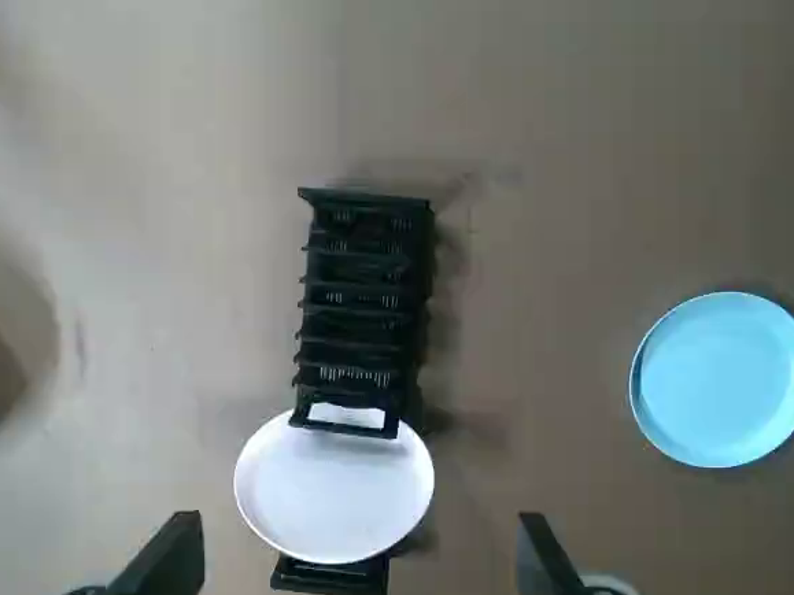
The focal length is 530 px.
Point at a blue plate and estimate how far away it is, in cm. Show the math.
Location: (724, 369)
Edge pixels: (723, 292), (723, 466)
Apparent size = 466 - 292 = 174 px
Actual size ≈ 18.7 cm
Distance from the camera = focal length × actual size / apparent size = 530 × 18.7 / 174 = 57.0 cm
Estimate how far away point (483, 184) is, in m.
0.54
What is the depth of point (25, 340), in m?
0.60
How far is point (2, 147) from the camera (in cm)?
56.5
